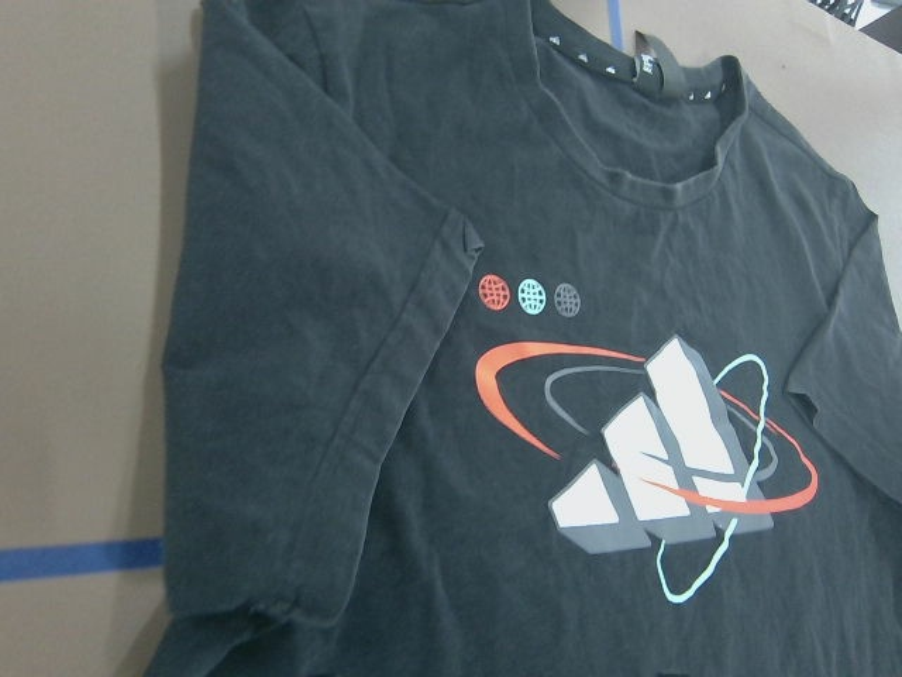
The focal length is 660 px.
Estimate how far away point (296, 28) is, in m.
0.286
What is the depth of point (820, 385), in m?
0.434
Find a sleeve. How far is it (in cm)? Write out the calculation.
Location: (324, 268)
Opposite edges: (168, 334), (427, 363)
Size in pixels = √((427 - 168)² + (363 - 334)²) = 261 px
Physical size ≈ 10.5 cm
Depth = focal length × physical size / size in pixels = 660 × 10.5 / 261 = 26.6 cm
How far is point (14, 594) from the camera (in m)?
0.202
